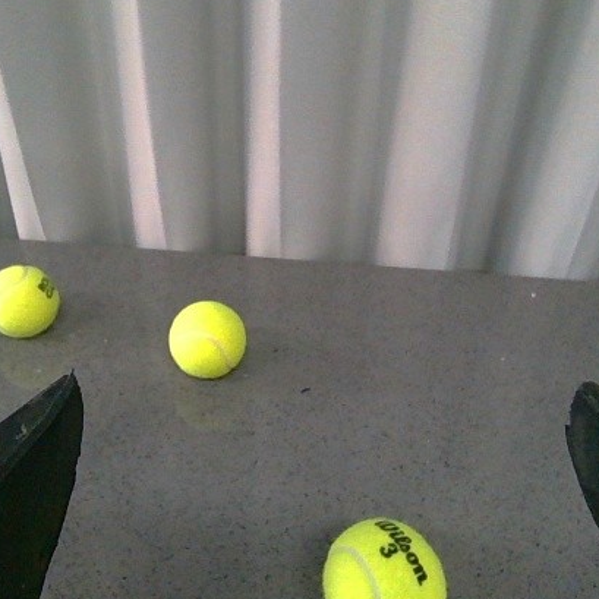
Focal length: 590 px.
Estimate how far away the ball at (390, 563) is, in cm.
32.3
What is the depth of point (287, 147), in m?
0.633
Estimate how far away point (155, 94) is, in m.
0.617
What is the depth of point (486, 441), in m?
0.461
